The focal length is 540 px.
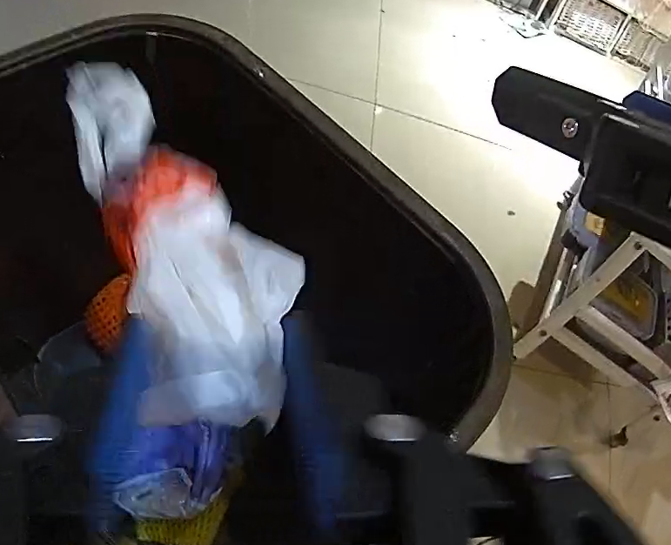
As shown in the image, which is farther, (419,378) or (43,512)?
(419,378)

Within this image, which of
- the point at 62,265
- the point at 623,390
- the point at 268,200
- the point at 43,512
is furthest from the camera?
the point at 623,390

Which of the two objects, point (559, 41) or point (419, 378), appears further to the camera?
point (559, 41)

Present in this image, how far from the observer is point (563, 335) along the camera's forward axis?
33.47 inches

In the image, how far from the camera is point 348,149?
0.266m

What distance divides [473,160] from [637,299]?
57.0 centimetres

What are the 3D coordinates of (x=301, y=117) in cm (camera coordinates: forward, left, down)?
(27.2, 1.7, -8.1)

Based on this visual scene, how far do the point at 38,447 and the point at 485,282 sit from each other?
0.205m

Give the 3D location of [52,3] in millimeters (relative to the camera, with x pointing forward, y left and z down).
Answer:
(1150, 739, -718)

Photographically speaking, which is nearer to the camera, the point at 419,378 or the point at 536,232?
the point at 419,378

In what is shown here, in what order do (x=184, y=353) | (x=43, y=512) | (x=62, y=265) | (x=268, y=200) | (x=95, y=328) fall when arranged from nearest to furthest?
(x=43, y=512) → (x=184, y=353) → (x=268, y=200) → (x=62, y=265) → (x=95, y=328)

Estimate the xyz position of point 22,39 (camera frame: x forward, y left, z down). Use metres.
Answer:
(1.056, 0.758, -0.566)

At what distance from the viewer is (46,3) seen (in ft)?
3.766

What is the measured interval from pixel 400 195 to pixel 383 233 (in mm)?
24

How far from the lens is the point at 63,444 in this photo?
0.076 m

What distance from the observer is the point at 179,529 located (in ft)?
1.297

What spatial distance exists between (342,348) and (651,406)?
38.34 inches

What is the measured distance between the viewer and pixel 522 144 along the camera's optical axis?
1.330 meters

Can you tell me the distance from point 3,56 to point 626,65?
2.217 m

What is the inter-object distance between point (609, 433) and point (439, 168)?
0.688 meters

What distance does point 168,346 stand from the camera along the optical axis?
11.7cm

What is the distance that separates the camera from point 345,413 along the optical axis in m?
0.094

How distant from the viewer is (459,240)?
249mm
